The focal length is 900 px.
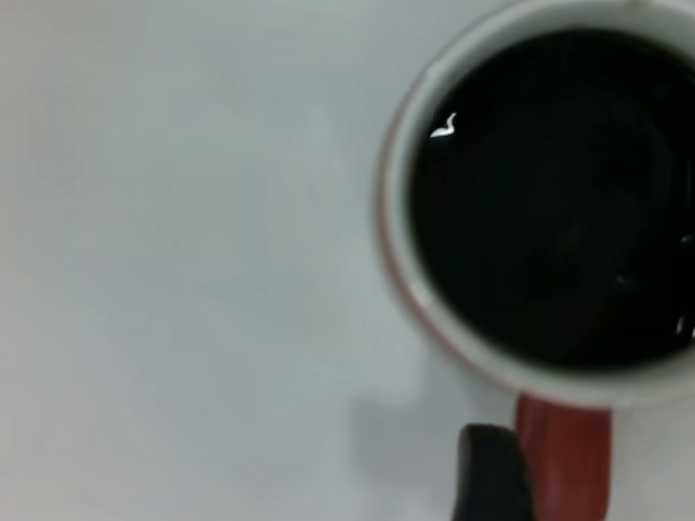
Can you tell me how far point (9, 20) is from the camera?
0.924 ft

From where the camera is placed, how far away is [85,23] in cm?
27.9

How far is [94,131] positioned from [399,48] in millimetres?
97

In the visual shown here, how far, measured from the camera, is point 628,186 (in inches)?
9.84

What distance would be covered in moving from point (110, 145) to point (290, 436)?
0.348 ft

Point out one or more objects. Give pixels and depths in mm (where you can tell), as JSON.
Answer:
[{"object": "cup", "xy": [564, 463]}, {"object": "coffee", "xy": [581, 195], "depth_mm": 251}]

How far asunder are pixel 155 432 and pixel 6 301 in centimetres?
6.2

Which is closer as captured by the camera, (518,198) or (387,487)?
(518,198)

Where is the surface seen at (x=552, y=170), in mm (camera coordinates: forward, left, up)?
(252, -57, 25)

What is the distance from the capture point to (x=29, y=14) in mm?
281

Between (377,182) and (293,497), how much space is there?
0.331 feet

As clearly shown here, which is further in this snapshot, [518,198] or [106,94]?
[106,94]

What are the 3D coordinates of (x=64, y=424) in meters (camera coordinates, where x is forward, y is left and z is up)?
(0.288, 0.089, -0.052)

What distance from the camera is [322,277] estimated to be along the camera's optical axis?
0.277 m

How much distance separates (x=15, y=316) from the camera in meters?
0.287

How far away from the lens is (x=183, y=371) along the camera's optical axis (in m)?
0.283

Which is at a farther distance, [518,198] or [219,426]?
[219,426]

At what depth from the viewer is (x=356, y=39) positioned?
271 millimetres
